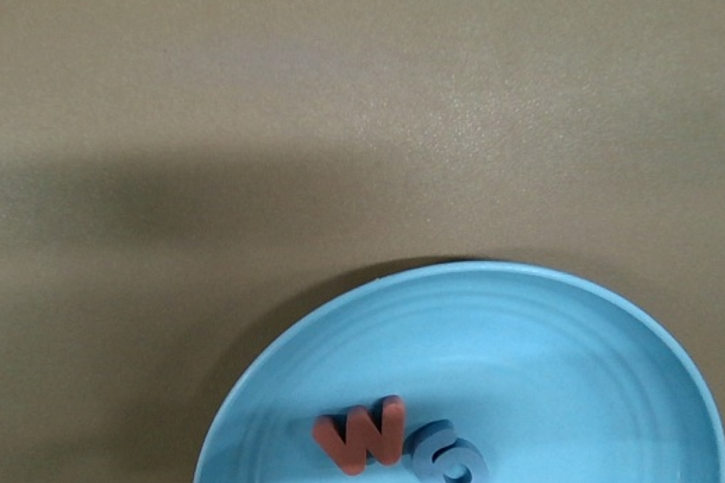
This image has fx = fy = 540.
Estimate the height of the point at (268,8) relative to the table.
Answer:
Roughly 0.0 centimetres
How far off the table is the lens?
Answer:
Roughly 19.2 centimetres
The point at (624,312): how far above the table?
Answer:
Roughly 2.4 centimetres
